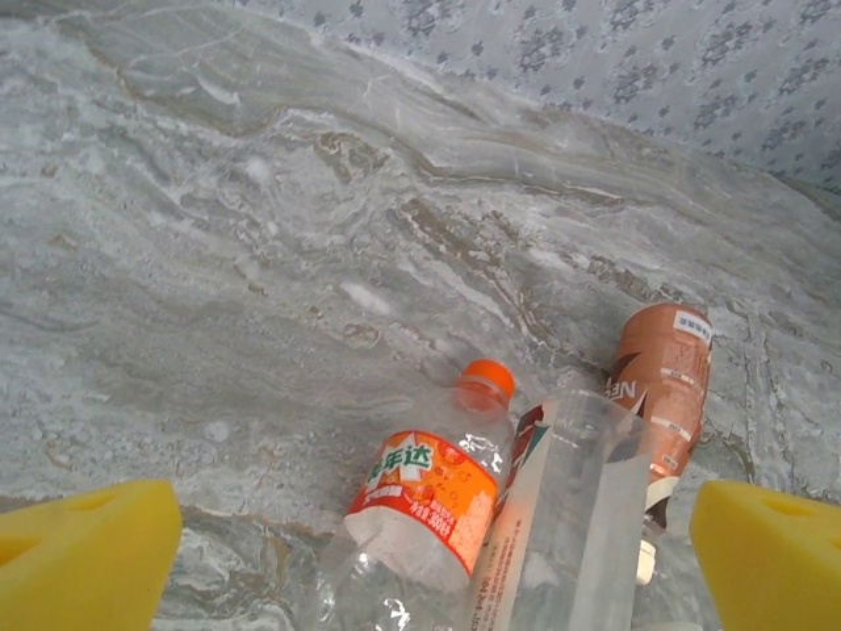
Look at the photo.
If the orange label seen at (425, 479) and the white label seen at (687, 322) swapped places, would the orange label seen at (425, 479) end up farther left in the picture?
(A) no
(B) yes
A
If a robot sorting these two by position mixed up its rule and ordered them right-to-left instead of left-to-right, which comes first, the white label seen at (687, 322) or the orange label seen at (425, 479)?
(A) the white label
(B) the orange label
A
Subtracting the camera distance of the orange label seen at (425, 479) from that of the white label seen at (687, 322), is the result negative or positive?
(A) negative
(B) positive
B
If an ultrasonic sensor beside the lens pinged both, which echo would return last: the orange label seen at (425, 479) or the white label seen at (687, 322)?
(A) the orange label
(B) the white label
B
